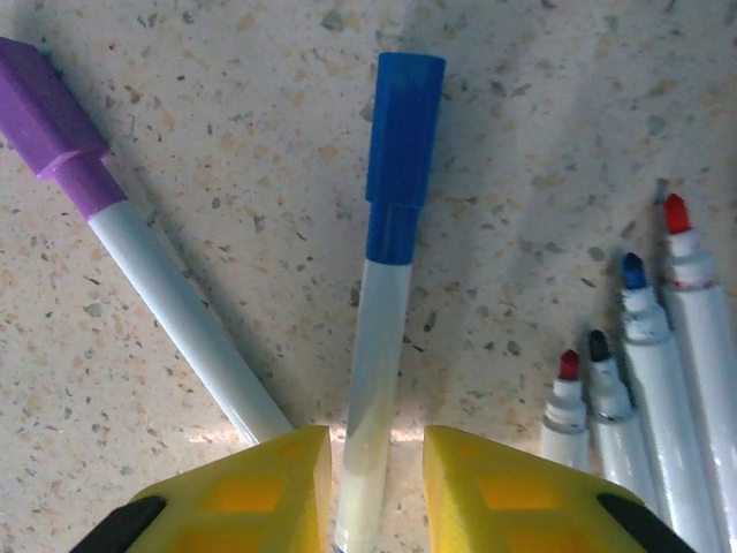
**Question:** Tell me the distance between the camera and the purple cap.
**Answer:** 3.2 inches

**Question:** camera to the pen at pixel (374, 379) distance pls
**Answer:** 3.6 inches

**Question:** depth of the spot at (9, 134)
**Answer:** 3.3 inches

